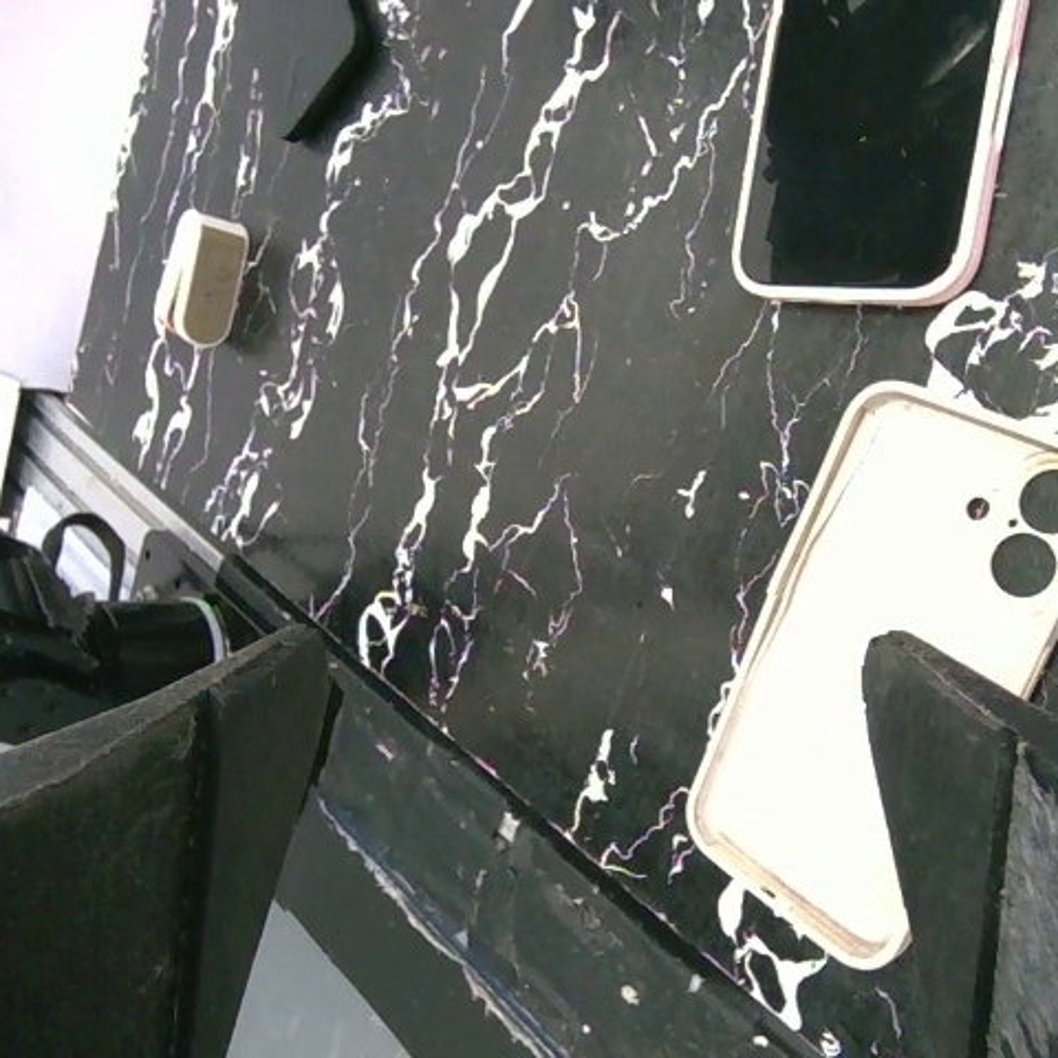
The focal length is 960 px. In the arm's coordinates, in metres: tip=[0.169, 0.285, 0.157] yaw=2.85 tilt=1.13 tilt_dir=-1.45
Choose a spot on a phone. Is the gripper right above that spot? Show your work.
Phone: at (889, 71)
Where the gripper would land: (947, 645)
Gap right in the image: about -0.003 m
Gap up in the image: about 0.159 m
Image right, in the arm's axes = (cos(yaw), sin(yaw)) = (cos(2.85), sin(2.85)) = (-0.958, 0.287)
Image up, in the arm's axes = (-sin(yaw), cos(yaw)) = (-0.287, -0.958)
Move = gap right * image right + gap up * image up = -0.003 * (-0.958, 0.287) + 0.159 * (-0.287, -0.958) = (-0.043, -0.153) m
Goal = tip + move = (0.169, 0.285) + (-0.043, -0.153) = (0.126, 0.132) m
Distance to move = sqrt((-0.043)^2 + (-0.153)^2) = 0.159 m
Lined up (within 0.02 m)? 0.159 >= 0.02, so no
